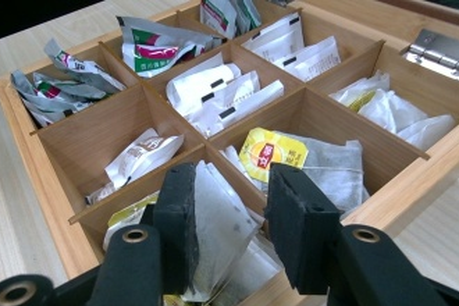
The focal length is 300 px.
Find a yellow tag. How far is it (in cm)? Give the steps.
Position in the image: (270, 148)
Edge pixels: (243, 148), (301, 167)
Apparent size = √((301 - 243)² + (167 - 148)²) = 61 px
Physical size ≈ 3.1 cm
Depth = focal length · physical size / apparent size = 300 · 3.1 / 61 = 15.2 cm
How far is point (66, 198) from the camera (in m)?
0.137
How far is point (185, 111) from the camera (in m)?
0.189
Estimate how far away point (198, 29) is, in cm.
23.2
